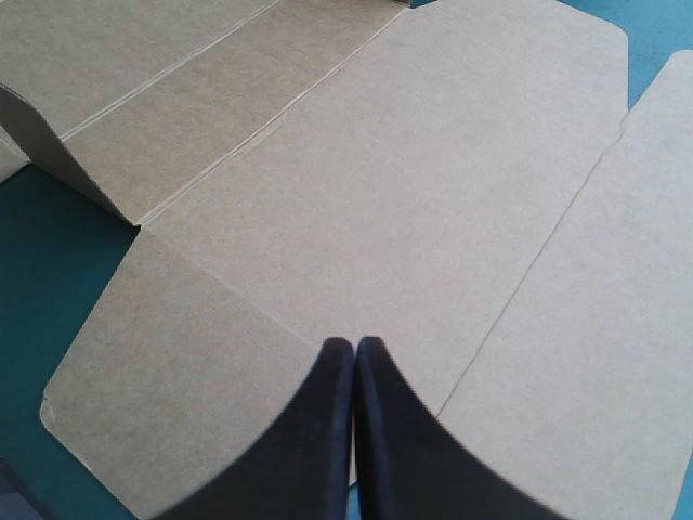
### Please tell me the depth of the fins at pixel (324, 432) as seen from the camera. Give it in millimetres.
The camera is 80mm from the fins at pixel (324, 432).

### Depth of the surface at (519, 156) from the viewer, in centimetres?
About 34.6cm from the camera.

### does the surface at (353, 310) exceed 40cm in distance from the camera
Nope

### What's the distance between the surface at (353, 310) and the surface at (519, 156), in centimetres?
Best guess: 15.7cm.

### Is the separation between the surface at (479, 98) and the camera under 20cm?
Nope

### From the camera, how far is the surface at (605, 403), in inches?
Around 9.9in.

